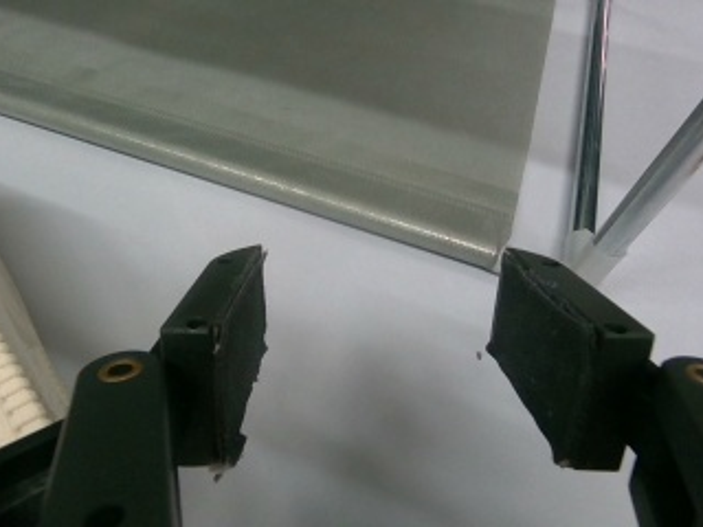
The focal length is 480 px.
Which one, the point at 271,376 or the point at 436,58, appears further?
the point at 436,58

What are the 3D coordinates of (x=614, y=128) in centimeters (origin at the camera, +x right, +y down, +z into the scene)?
(13.0, -6.7, 24.1)

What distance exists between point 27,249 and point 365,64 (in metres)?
0.183

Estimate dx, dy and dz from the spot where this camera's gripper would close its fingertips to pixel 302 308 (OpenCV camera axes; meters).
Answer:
(-0.022, 0.009, 0.052)

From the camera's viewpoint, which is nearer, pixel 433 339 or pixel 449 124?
pixel 433 339

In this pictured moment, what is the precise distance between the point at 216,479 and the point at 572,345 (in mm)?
101

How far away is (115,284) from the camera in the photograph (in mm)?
165

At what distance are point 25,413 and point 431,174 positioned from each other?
16.8 centimetres

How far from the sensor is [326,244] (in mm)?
183

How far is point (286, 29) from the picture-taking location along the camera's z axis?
0.271m

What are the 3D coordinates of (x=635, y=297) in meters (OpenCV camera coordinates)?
(0.105, 0.013, 0.180)

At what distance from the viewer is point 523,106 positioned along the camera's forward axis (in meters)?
0.244

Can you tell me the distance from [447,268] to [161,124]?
0.142 meters

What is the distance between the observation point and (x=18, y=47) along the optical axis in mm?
240

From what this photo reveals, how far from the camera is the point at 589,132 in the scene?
0.764ft

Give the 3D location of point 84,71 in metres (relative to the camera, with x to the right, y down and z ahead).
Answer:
(-0.134, -0.096, 0.232)

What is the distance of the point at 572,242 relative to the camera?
0.612ft

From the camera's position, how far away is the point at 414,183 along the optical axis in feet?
0.665

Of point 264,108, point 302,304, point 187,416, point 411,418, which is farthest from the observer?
point 264,108

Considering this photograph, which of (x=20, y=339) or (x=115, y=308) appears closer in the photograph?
(x=20, y=339)

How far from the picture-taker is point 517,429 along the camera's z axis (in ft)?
0.480

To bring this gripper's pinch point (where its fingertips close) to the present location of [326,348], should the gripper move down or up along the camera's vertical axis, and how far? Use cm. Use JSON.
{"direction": "down", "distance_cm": 2.1}

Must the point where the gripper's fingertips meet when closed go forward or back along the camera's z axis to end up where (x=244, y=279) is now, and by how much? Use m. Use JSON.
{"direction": "back", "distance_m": 0.026}

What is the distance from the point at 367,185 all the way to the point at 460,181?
0.132 ft

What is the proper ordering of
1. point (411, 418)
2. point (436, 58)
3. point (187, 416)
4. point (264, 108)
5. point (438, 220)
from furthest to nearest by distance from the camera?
1. point (436, 58)
2. point (264, 108)
3. point (438, 220)
4. point (411, 418)
5. point (187, 416)

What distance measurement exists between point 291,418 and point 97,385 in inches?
3.42

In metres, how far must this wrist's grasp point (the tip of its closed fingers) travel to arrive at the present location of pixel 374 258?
0.069
